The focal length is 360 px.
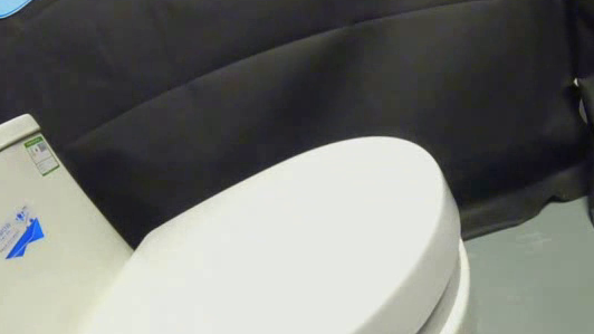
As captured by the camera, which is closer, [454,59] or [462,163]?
[454,59]

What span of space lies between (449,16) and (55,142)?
1.029m

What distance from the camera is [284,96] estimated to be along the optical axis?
0.790m

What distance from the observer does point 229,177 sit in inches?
34.19

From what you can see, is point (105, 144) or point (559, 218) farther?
point (559, 218)

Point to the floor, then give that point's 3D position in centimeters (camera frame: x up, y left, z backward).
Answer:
(581,296), at (-35.4, -70.2, -63.1)

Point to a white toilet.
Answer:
[257,296]

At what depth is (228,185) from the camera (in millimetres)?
879

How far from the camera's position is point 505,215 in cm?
101.6

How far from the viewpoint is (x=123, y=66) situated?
0.729m

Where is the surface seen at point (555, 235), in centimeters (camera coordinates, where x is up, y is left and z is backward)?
(-22.3, -79.7, -88.8)

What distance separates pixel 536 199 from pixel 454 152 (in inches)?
16.49

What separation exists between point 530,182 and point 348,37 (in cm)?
76.4

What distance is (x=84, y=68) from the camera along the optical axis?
0.717m

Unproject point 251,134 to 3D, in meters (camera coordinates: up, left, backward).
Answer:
(0.087, 0.105, -0.826)

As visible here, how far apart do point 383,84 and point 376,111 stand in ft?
0.246

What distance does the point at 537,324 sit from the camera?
62.5 cm

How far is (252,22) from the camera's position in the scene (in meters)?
0.712
